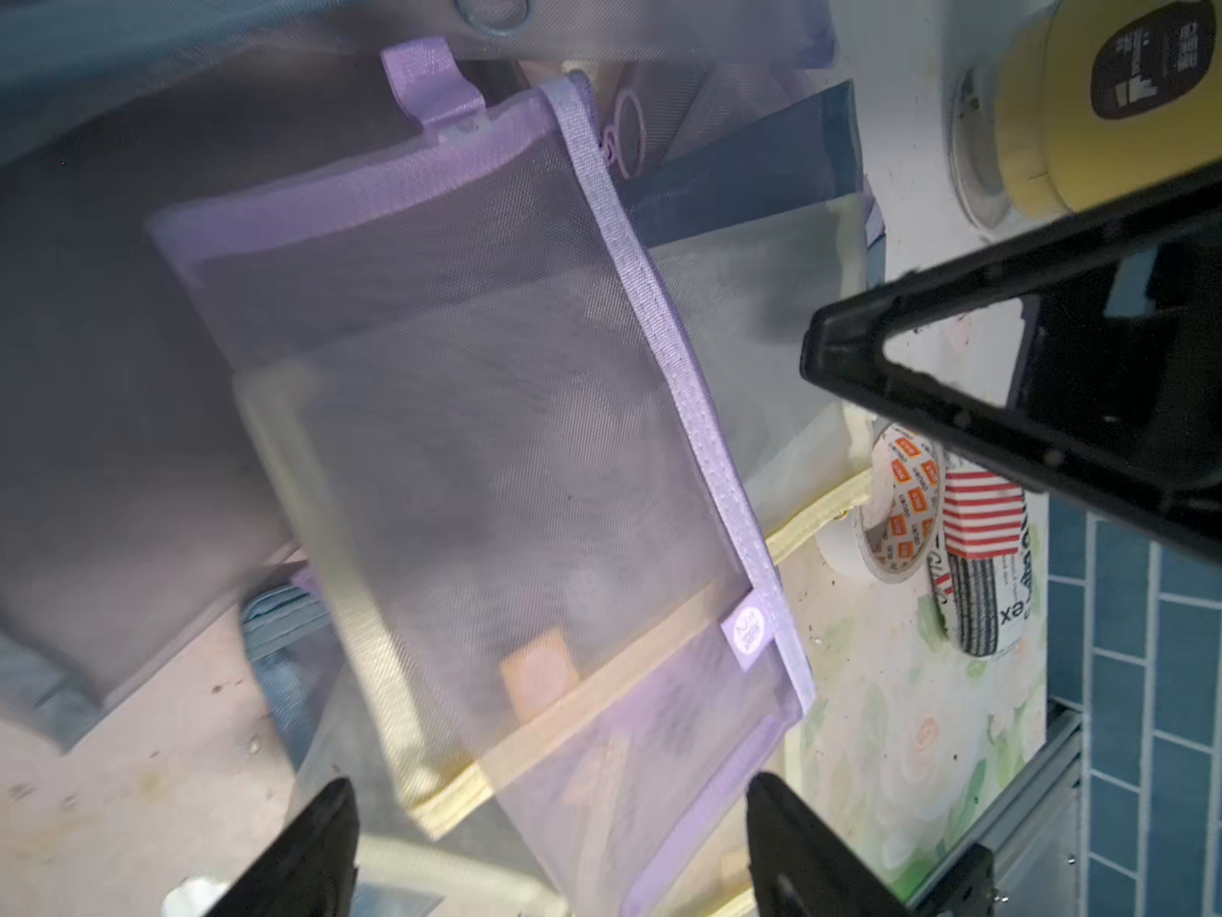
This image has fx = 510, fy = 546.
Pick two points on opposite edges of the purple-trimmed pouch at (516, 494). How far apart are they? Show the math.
Physical span ~ 22.0 cm
Opposite edges: (368, 157), (680, 868)
Span in the image = sqrt((680 - 368)**2 + (868 - 157)**2) = 776 px
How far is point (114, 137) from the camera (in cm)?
12.7
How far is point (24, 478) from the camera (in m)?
0.125
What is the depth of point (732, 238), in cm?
16.8
